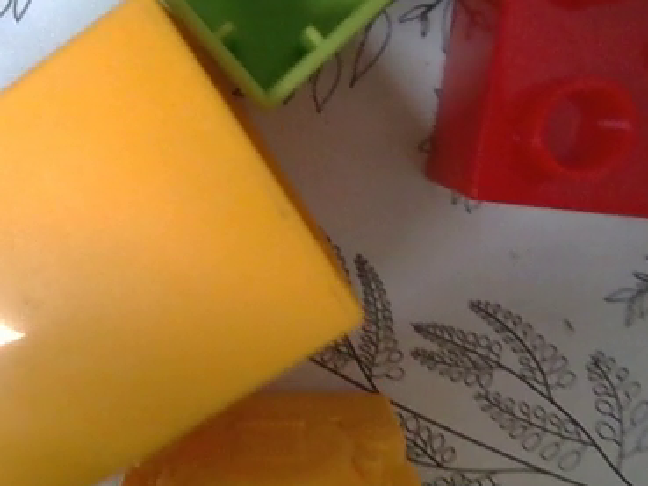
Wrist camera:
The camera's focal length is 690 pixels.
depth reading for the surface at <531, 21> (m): 0.067
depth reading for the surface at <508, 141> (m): 0.069
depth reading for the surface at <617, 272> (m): 0.092
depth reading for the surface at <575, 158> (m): 0.069
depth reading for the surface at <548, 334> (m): 0.093
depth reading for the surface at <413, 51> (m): 0.084
